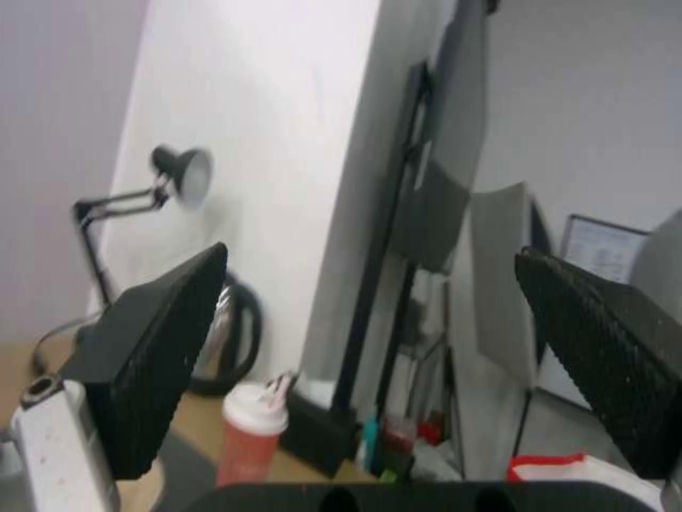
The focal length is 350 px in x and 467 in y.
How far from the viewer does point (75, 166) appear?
1.12 m

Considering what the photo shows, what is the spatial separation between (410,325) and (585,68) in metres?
2.06

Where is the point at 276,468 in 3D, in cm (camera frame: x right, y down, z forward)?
(-13.7, 33.9, 72.7)

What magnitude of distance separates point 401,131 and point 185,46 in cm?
73.8

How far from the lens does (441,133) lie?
821 mm

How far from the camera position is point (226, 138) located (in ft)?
3.39

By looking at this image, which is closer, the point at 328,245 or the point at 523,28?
the point at 328,245

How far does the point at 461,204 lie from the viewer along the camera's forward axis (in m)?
1.41

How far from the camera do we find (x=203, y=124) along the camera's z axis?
1068 millimetres

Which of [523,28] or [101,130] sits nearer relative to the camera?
[101,130]

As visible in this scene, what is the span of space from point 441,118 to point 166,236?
884 mm

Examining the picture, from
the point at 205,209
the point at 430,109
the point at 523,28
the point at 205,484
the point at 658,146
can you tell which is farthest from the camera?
the point at 523,28

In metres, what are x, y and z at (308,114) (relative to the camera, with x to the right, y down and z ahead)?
(-0.088, -0.284, 0.931)

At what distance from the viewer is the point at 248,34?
1.02 m

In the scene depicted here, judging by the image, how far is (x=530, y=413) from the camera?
2719 millimetres

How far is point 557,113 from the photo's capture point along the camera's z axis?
2.58 meters

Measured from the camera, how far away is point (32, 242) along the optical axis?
1.09m

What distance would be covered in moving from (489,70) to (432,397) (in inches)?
82.85

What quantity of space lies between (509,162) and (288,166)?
231.7 centimetres

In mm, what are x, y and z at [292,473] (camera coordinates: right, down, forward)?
(-105, 351, 733)

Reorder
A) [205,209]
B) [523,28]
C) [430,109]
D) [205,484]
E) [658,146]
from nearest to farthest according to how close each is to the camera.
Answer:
1. [205,484]
2. [430,109]
3. [205,209]
4. [658,146]
5. [523,28]

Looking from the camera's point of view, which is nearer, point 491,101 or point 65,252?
point 65,252

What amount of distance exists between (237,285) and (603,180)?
268.7 centimetres
